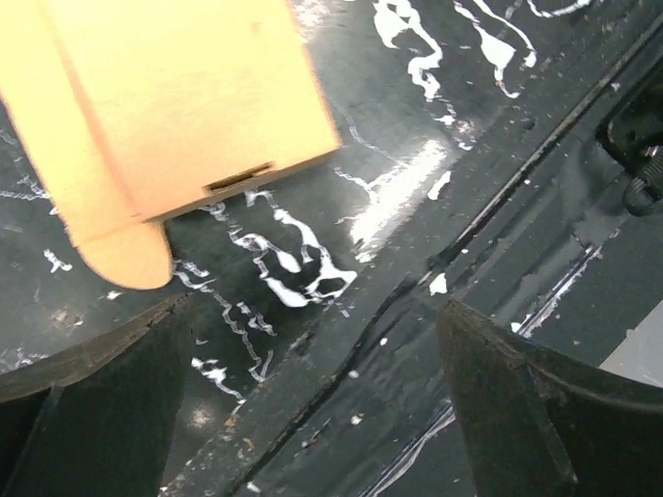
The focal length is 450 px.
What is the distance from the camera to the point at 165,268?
24.5 cm

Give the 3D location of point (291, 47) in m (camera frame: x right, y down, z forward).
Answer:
(-0.017, -0.084, 0.188)

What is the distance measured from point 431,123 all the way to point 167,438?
0.205m

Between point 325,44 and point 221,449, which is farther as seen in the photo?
point 221,449

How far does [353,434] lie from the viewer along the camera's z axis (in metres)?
0.276

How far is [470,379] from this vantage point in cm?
11.8

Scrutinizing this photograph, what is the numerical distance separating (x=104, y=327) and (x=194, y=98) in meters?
0.144

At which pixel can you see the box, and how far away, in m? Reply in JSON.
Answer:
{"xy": [171, 104], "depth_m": 0.180}

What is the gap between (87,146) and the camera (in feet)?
0.764

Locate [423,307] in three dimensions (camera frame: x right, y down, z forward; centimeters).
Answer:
(5.5, 3.6, 27.1)

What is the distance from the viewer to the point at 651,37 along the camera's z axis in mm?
261

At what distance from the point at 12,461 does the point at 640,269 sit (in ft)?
1.049

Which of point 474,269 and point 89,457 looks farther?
point 474,269

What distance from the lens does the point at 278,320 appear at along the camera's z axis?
259 mm

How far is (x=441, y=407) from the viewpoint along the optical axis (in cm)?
27.9

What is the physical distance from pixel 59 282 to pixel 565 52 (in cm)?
31.1

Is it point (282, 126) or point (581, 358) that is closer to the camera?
point (282, 126)

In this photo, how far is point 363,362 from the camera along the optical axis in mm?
272
